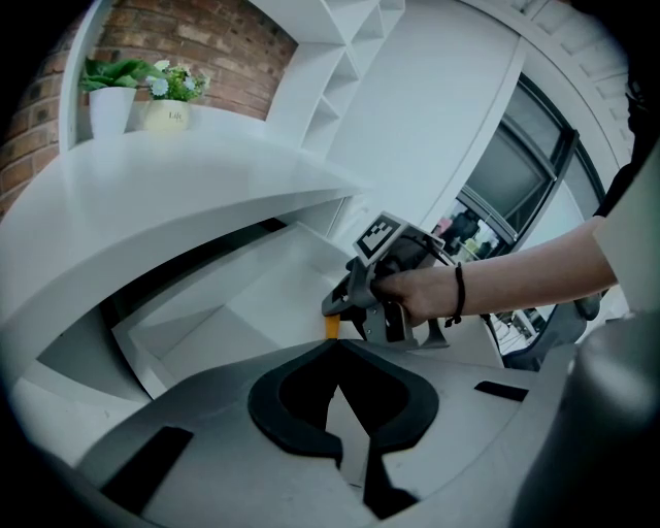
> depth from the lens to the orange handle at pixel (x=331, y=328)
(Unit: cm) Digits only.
24.4
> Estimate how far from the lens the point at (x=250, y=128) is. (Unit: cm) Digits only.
49.2
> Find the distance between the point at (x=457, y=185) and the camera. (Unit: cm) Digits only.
86.3
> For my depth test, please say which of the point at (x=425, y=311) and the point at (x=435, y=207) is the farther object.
point at (x=435, y=207)
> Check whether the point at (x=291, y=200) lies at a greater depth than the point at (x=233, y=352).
No.
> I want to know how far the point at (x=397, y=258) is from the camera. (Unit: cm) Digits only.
19.4
